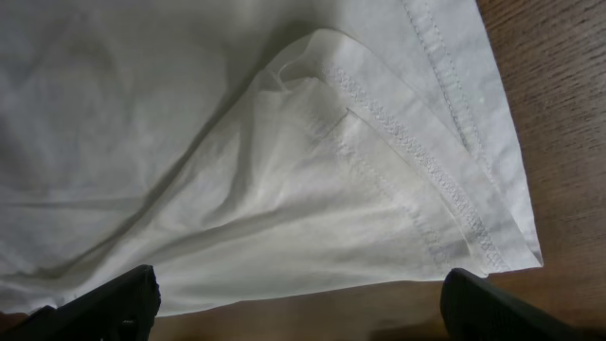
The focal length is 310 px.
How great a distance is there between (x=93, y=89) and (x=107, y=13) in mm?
51

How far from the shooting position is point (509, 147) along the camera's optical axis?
0.429ft

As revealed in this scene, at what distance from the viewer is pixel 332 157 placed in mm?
156

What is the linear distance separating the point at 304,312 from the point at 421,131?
20.6cm

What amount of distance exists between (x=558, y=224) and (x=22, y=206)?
0.419 m

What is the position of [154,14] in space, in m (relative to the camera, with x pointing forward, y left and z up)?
(0.138, 0.066, 0.070)

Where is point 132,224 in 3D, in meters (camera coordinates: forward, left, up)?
(0.251, 0.138, -0.046)

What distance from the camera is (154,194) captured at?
0.221 m

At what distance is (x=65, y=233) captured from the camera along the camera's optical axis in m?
0.297

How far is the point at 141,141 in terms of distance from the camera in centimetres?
19.2

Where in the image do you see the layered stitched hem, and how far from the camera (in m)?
(408,149), 0.144 m

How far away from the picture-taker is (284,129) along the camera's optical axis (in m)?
0.152

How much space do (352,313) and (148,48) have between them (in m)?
0.237

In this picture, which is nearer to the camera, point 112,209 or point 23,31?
point 23,31

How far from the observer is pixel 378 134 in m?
0.144

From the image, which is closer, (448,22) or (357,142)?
(448,22)

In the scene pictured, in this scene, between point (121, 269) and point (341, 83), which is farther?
point (121, 269)

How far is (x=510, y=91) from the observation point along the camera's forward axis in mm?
117
